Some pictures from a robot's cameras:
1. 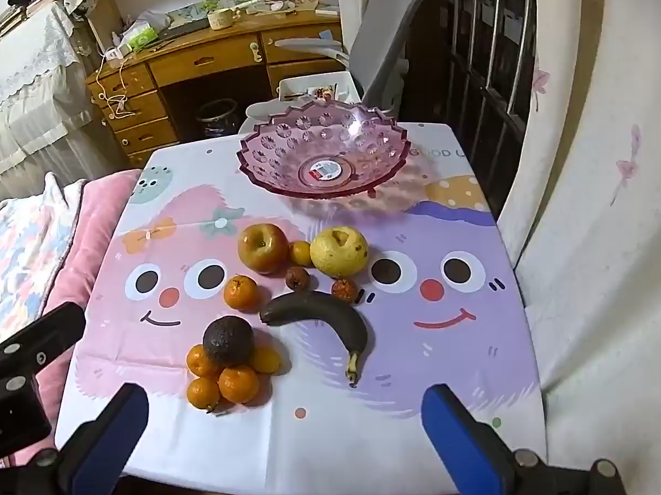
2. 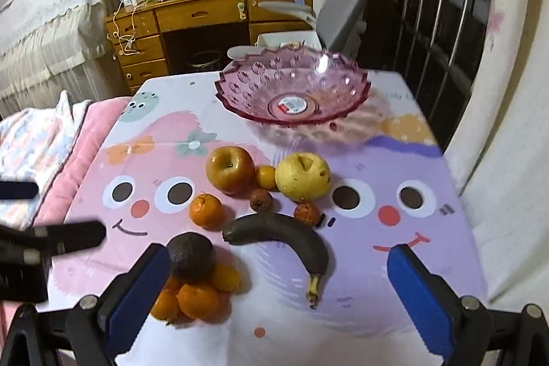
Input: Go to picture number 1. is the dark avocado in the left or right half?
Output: left
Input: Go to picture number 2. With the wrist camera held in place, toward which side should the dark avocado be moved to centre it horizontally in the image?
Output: right
